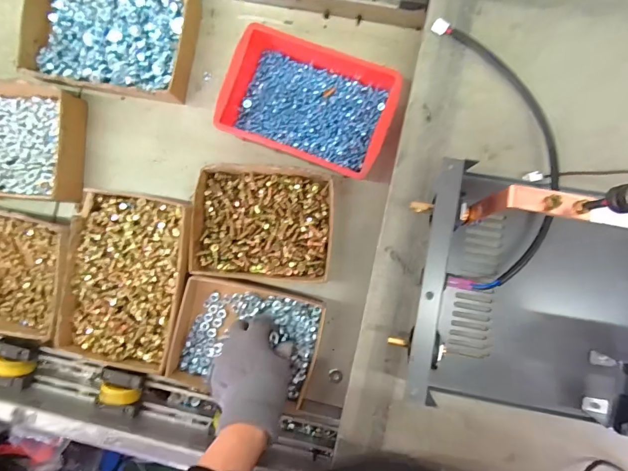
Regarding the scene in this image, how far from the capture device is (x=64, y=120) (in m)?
0.487

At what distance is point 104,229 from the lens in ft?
1.605

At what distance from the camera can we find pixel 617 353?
389 millimetres

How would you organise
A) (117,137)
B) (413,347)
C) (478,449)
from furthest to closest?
(117,137) → (478,449) → (413,347)

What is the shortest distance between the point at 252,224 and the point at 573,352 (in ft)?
1.333

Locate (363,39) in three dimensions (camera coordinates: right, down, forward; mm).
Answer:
(67, -263, 510)

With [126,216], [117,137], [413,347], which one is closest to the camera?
[413,347]

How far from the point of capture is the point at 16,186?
0.523m

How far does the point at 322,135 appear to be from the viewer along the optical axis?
483 mm

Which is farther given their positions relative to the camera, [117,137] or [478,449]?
[117,137]

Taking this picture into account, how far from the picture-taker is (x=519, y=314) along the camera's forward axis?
0.485 metres

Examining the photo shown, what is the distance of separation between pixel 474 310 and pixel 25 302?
57.5cm

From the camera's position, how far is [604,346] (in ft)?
1.324

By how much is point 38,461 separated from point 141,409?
566mm

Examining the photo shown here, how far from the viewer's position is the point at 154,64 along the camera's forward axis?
48.3 cm

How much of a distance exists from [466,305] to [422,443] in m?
0.157

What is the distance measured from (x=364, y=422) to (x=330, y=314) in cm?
13.5

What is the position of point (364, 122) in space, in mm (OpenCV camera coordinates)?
(65, -145, 487)

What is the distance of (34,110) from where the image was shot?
522mm

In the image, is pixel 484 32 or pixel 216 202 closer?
pixel 484 32

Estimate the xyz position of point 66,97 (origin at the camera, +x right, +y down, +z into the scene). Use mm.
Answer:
(-319, -178, 488)

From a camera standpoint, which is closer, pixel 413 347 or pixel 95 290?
pixel 413 347

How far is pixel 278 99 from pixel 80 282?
0.352 metres
